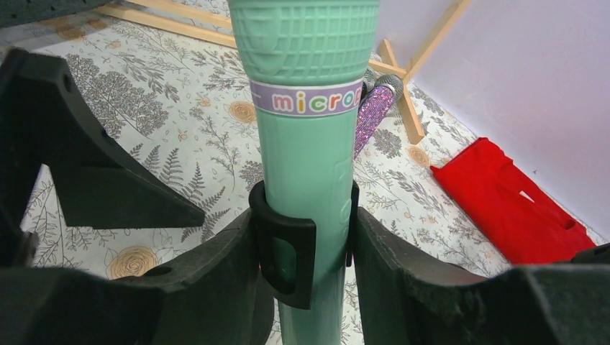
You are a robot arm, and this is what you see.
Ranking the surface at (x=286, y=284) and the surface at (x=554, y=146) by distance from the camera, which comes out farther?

The surface at (x=554, y=146).

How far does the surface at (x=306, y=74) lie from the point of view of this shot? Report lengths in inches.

3.2 in.

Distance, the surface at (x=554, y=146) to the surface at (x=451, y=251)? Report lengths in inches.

13.6 in.

